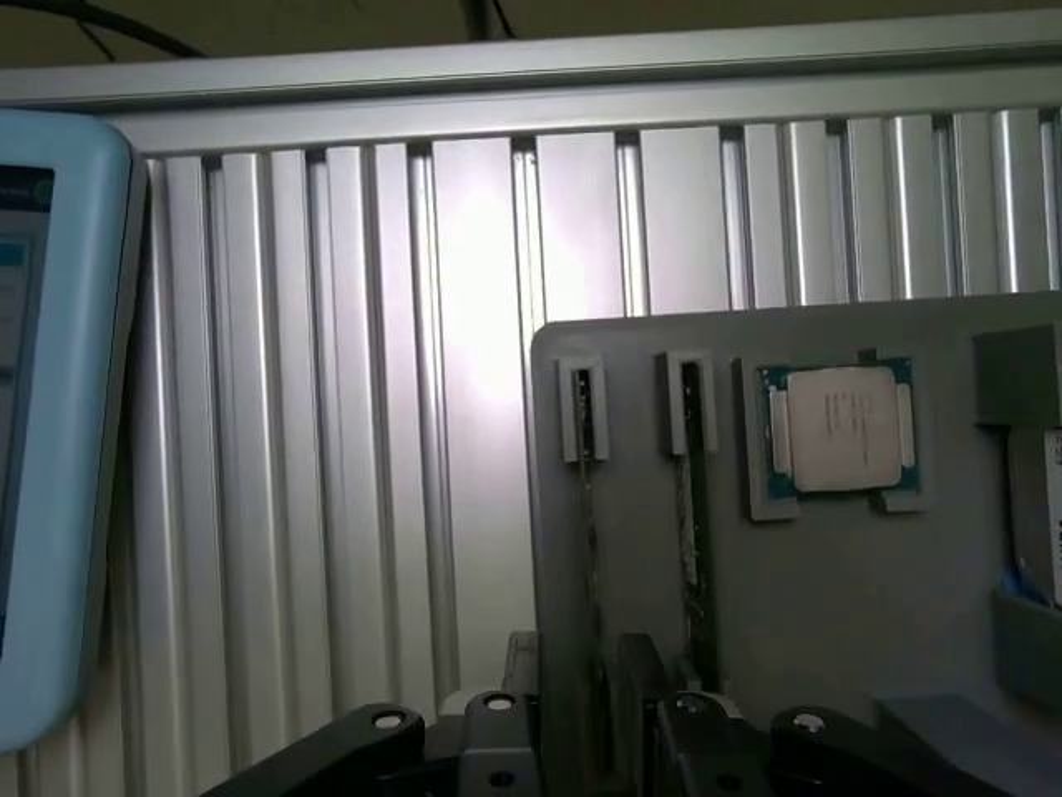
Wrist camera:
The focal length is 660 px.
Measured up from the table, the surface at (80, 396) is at three centimetres.
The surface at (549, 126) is zero centimetres above the table.
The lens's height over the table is twenty-five centimetres.
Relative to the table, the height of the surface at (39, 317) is three centimetres.
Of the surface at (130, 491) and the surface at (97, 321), the surface at (130, 491) is lower.
